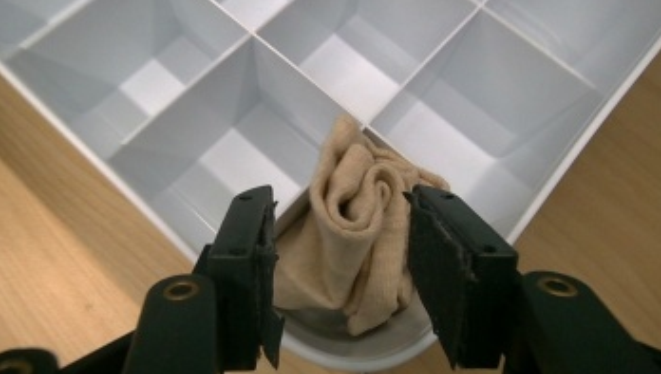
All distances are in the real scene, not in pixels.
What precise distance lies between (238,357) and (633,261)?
0.221 metres

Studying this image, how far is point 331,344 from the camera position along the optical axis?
4.96 inches

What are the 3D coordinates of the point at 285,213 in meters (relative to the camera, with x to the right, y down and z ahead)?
(-0.017, 0.010, 0.152)

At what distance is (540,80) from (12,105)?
10.50 inches

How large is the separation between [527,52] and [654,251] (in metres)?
0.124

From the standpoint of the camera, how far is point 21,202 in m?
0.197

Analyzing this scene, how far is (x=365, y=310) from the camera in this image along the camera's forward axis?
0.134 meters

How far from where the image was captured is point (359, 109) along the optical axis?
0.737 feet

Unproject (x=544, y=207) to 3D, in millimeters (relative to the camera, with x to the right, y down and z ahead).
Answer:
(110, 11, 220)

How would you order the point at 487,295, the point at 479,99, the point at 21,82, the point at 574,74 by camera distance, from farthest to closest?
1. the point at 479,99
2. the point at 574,74
3. the point at 21,82
4. the point at 487,295

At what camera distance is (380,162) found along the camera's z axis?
0.480ft

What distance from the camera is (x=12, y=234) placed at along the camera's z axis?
19.2 centimetres

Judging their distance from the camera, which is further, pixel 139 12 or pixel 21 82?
pixel 139 12

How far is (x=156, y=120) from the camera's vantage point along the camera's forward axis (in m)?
0.157

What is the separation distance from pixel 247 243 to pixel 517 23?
24.4 cm

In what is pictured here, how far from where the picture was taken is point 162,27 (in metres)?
0.212

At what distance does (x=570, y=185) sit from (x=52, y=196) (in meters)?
0.268

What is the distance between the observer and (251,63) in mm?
184

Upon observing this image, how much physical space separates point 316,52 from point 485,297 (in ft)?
0.628

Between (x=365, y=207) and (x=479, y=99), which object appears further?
(x=479, y=99)

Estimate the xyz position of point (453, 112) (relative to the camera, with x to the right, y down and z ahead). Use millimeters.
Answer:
(66, -40, 230)

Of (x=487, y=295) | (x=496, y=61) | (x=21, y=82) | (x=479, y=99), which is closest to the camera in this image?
(x=487, y=295)

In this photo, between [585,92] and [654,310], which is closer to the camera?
[585,92]
